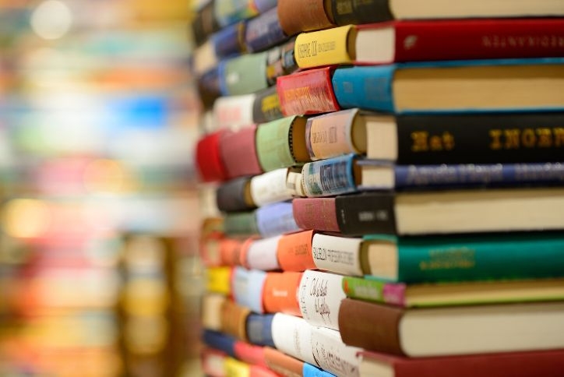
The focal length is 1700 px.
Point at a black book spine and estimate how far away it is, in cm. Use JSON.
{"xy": [366, 213], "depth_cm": 147.0}
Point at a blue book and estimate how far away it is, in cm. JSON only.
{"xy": [260, 329], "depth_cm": 181.2}
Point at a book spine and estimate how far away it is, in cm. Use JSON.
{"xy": [371, 325], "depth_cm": 146.0}
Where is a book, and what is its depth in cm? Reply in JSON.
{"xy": [307, 92], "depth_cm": 160.9}
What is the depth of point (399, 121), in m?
1.44
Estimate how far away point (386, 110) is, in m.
1.45
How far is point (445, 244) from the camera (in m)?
1.44
